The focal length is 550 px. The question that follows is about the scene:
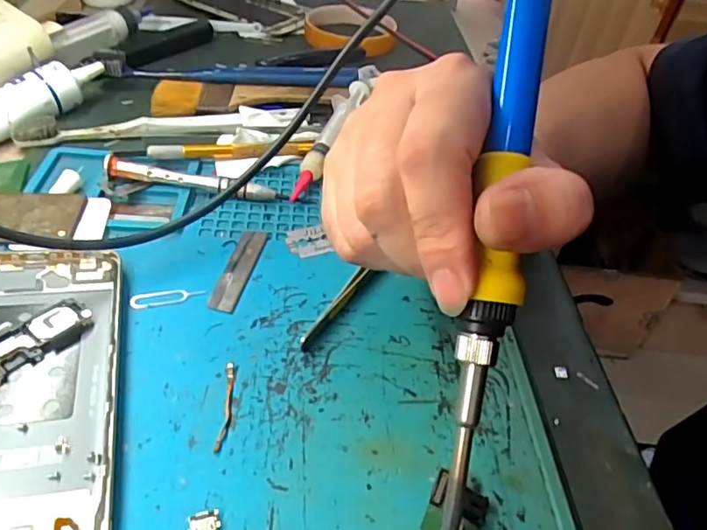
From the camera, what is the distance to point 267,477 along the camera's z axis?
7.44 inches

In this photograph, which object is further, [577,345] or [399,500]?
[577,345]

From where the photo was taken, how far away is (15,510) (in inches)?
6.57

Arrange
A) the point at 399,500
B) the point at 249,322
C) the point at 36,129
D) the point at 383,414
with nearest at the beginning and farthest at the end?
the point at 399,500 < the point at 383,414 < the point at 249,322 < the point at 36,129

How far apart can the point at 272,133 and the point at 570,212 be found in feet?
0.76

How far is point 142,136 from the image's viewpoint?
34.2 cm

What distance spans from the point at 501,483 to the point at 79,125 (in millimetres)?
321

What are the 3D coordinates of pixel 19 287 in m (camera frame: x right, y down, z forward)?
(-0.146, 0.010, 0.231)

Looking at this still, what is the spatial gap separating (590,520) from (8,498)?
0.19m

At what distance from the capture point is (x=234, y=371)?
0.22 meters

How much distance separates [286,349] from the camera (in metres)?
0.23

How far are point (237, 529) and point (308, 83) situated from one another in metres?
0.30

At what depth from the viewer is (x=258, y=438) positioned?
199 millimetres

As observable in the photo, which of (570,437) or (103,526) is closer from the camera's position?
(103,526)

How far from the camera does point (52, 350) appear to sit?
0.21 m

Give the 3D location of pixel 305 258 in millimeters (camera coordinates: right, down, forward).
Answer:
(-24, -3, 273)

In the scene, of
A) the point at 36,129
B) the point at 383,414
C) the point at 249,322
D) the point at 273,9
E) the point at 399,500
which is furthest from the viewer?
the point at 273,9

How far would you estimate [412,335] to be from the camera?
243 millimetres

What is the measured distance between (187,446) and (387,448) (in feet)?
0.24

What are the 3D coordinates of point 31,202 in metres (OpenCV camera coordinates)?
(-0.165, -0.032, 0.270)

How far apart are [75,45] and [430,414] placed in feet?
1.17

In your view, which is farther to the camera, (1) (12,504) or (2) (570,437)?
(2) (570,437)

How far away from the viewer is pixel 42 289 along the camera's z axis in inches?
9.16
